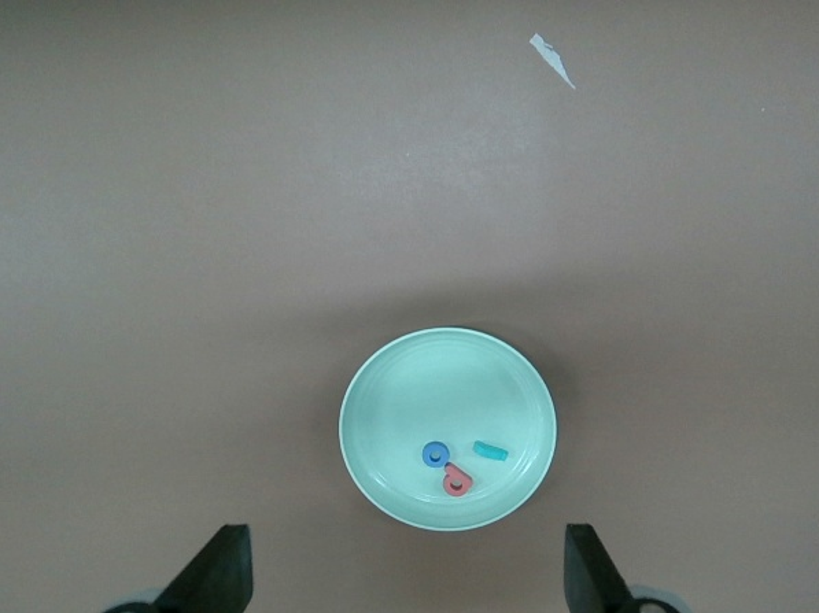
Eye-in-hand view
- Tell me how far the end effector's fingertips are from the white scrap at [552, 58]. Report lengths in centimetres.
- 41.6 cm
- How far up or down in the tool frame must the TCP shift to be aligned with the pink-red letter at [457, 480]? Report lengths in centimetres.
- 10.8 cm down
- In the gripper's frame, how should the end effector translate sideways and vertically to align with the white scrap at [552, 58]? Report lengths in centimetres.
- 10.1 cm right / 26.8 cm up
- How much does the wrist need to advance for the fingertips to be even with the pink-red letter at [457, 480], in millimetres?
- 339 mm
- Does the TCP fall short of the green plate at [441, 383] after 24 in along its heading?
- No
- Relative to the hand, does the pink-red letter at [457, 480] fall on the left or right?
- Right
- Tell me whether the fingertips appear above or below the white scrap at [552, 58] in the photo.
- Below
